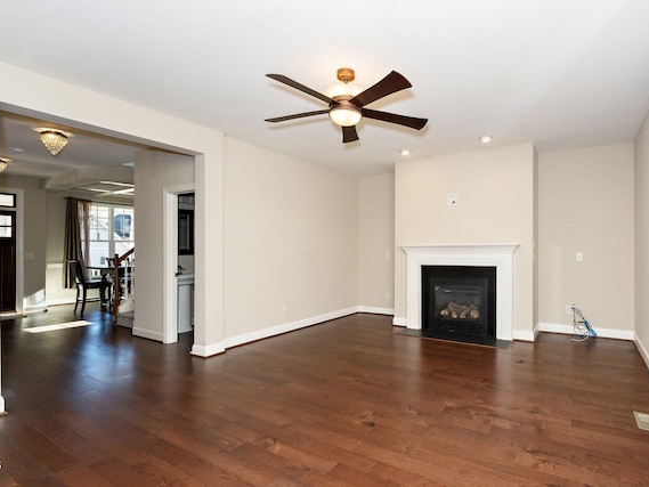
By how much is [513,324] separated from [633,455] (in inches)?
118

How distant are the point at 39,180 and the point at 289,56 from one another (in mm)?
7590

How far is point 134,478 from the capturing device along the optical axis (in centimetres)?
212

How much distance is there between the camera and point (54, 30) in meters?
2.51

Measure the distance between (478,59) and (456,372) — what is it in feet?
9.15

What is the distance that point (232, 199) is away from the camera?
490 centimetres

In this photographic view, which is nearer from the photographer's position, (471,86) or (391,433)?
(391,433)

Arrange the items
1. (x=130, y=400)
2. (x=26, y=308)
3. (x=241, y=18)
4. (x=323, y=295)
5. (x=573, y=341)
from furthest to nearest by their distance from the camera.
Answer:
(x=26, y=308) → (x=323, y=295) → (x=573, y=341) → (x=130, y=400) → (x=241, y=18)

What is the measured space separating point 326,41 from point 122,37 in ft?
4.36

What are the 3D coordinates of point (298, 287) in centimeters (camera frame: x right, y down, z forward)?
(-39, 67, 600)

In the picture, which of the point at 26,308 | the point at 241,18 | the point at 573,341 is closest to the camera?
the point at 241,18

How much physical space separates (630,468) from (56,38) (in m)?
4.33

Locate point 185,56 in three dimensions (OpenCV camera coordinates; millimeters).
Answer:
(-995, -1339, 2841)

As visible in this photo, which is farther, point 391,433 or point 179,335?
point 179,335

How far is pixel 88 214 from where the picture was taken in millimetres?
9254

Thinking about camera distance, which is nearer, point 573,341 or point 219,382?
point 219,382

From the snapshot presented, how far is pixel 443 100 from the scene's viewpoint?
3.65m

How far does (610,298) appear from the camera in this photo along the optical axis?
523 centimetres

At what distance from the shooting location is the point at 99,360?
14.2 feet

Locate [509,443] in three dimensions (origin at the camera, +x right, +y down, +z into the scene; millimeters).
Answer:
(1156, 1247, 2459)

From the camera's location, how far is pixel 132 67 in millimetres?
3011

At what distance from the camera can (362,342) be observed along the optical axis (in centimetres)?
508

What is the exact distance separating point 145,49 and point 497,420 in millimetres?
3575
